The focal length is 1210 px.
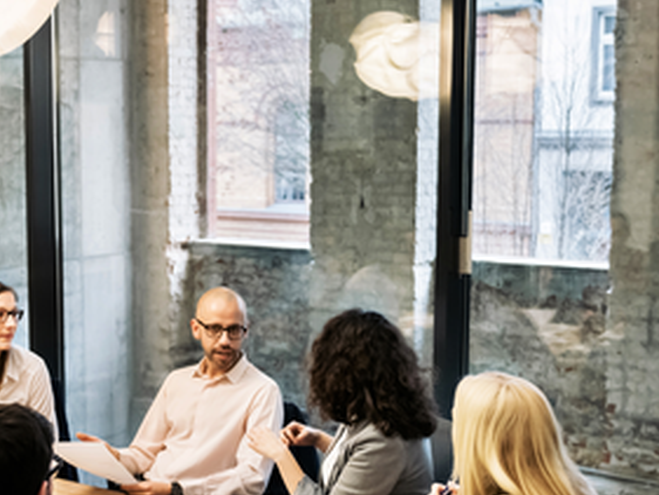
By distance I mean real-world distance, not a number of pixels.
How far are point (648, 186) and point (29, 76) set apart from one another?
2776mm

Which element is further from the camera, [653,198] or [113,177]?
[113,177]

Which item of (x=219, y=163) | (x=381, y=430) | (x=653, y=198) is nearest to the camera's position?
(x=381, y=430)

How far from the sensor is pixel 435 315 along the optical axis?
14.8 feet

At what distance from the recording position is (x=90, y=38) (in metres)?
5.31

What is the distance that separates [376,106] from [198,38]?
905 millimetres

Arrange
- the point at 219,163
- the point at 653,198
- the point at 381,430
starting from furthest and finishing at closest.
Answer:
the point at 219,163, the point at 653,198, the point at 381,430

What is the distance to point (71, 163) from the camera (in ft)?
17.9

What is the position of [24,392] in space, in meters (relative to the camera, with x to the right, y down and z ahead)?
(-1.14, 0.54, 4.40)

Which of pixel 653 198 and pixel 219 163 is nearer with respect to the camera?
pixel 653 198

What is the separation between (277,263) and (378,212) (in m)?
0.51

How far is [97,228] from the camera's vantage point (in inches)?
212

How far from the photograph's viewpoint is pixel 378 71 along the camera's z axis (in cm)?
455

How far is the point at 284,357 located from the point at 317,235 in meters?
0.51

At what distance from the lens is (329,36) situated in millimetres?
4640

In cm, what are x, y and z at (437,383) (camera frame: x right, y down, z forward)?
(39, 50, 450)

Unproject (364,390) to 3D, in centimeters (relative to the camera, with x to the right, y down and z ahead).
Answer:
(10, 41, 352)

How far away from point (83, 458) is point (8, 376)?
882 mm

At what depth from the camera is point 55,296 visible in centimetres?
551

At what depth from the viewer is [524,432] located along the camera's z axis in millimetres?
2613

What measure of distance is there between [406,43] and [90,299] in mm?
1924

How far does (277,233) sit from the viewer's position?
15.9 feet
